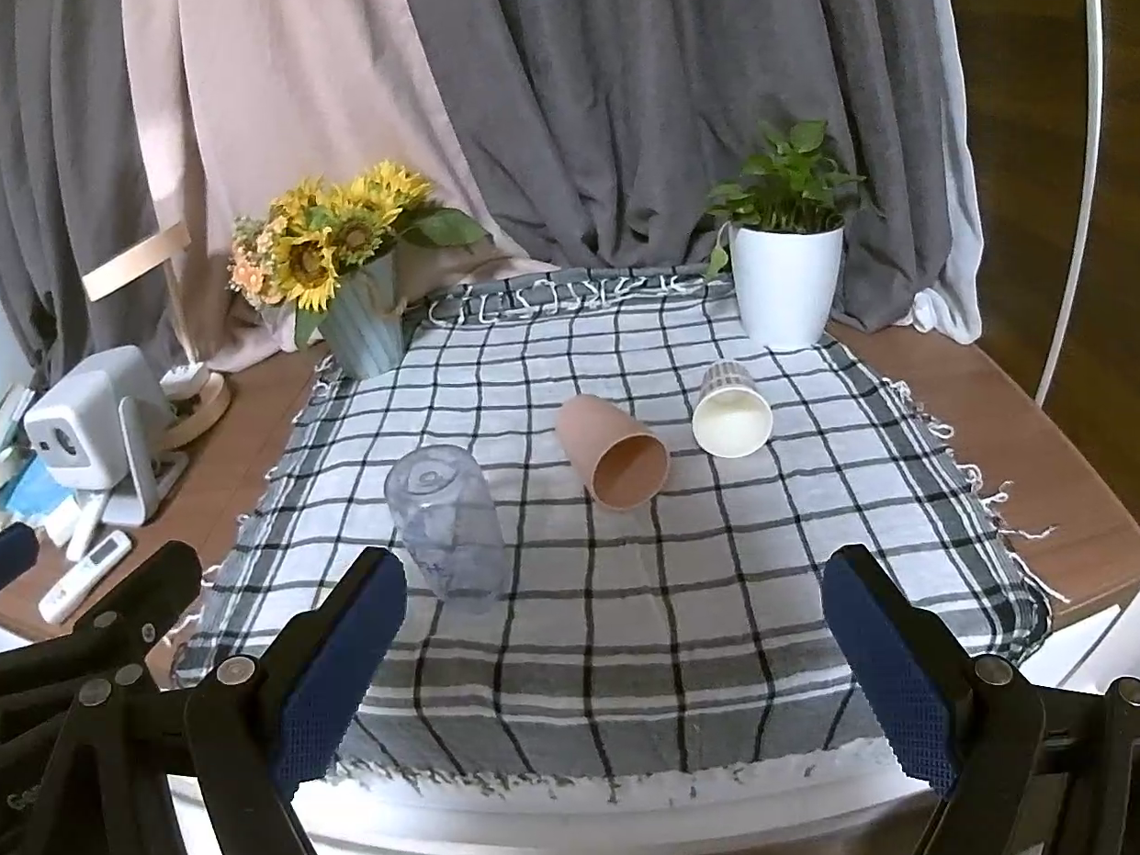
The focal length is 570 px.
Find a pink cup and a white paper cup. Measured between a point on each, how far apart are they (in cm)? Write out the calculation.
Pink cup: pixel (615, 451), depth: about 49.2 cm
White paper cup: pixel (729, 409), depth: about 51.0 cm
Difference across the image: about 11.1 cm
Depth difference = 51.0 - 49.2 = 1.8 cm
Straight-line distance = sqrt(difference across the image^2 + depth difference^2) = sqrt(11.1^2 + 1.8^2) = 11.2 cm
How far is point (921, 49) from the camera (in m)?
0.500
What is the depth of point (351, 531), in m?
0.483
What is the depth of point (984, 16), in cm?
45.3
